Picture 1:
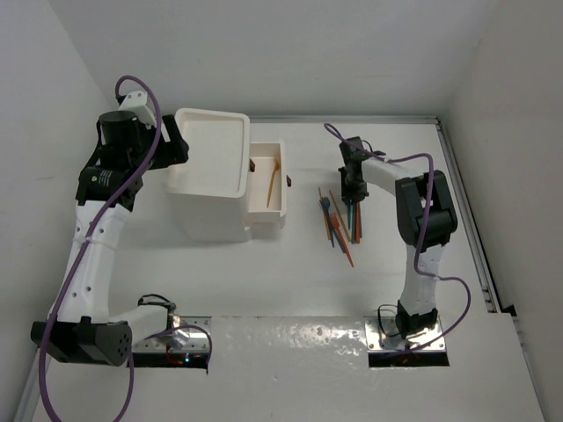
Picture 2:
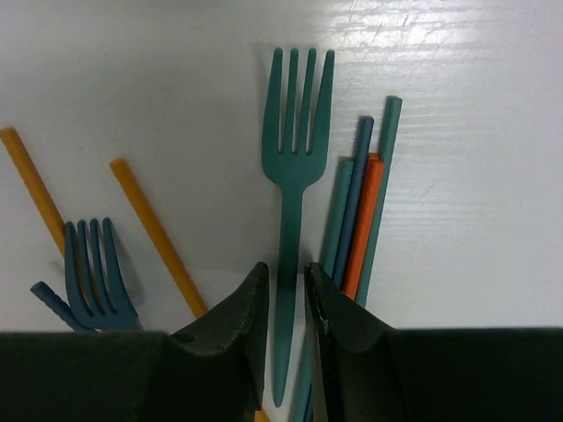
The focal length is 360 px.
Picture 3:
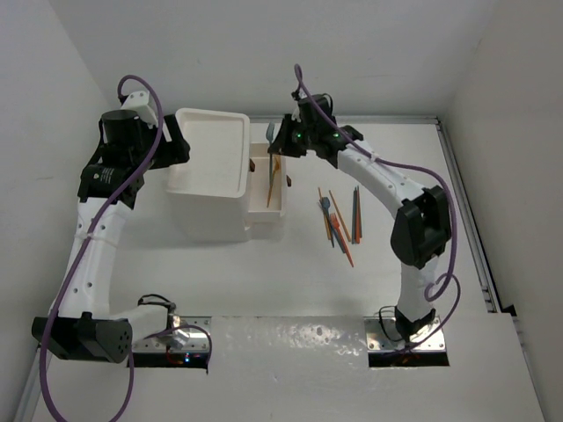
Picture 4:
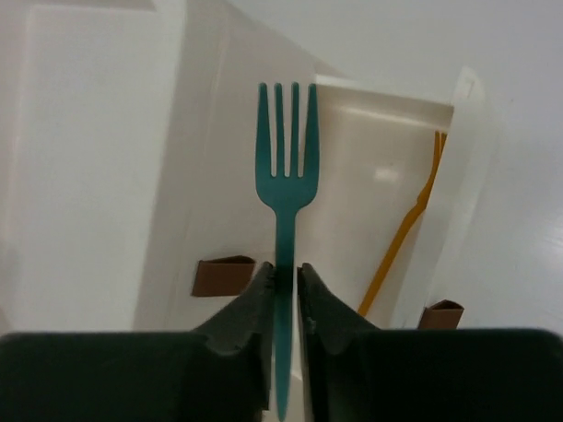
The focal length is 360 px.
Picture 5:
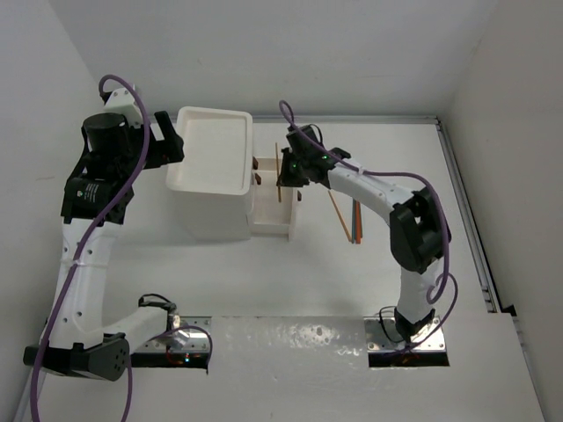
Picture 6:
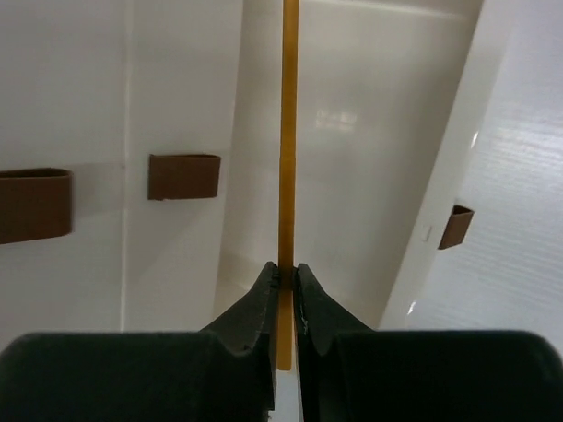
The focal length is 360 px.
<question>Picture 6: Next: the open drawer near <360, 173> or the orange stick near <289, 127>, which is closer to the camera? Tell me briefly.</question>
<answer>The orange stick.</answer>
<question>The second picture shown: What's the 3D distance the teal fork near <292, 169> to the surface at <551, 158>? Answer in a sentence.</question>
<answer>The distance is about 10 cm.</answer>
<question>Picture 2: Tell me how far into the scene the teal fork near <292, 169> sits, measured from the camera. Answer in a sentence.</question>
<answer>I'd say 13 cm.</answer>
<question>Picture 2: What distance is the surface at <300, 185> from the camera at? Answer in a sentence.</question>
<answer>It's 13 cm away.</answer>
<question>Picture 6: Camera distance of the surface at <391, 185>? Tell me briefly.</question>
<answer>Somewhere near 25 cm.</answer>
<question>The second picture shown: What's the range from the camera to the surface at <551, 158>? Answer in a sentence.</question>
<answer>The depth is 13 cm.</answer>
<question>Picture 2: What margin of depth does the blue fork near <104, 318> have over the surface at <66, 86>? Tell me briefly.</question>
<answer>Around 3 cm deeper.</answer>
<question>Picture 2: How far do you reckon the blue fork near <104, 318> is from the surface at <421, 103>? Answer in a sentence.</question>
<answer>That's roughly 14 cm.</answer>
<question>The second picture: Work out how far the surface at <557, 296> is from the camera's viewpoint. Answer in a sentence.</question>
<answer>It's about 16 cm away.</answer>
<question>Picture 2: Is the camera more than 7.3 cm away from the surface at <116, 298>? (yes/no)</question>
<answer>Yes.</answer>
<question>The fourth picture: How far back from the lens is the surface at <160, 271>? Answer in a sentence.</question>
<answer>I'd say 16 cm.</answer>
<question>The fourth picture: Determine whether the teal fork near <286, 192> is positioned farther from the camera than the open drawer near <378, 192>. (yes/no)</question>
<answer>No.</answer>
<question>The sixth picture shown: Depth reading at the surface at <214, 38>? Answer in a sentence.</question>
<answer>That's 18 cm.</answer>
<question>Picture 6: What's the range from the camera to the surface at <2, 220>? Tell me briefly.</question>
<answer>Roughly 11 cm from the viewpoint.</answer>
